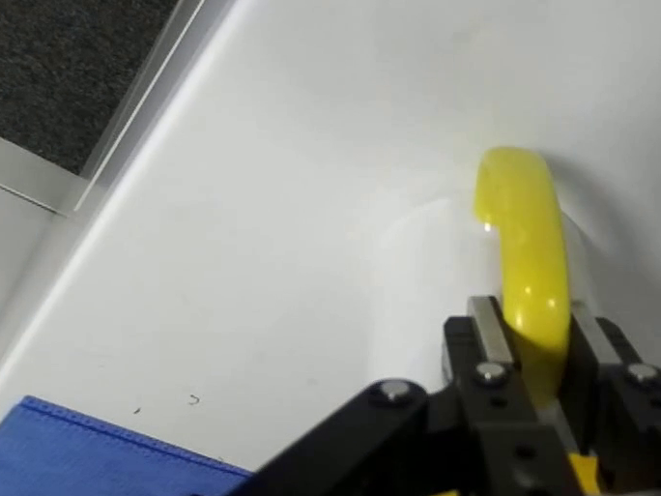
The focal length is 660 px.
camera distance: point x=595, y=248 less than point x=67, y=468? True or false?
true

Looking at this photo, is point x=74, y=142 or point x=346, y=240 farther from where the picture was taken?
point x=74, y=142

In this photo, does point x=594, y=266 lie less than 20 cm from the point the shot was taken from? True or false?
false

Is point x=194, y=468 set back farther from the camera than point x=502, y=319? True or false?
true

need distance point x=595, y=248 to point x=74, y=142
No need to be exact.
about 127 cm

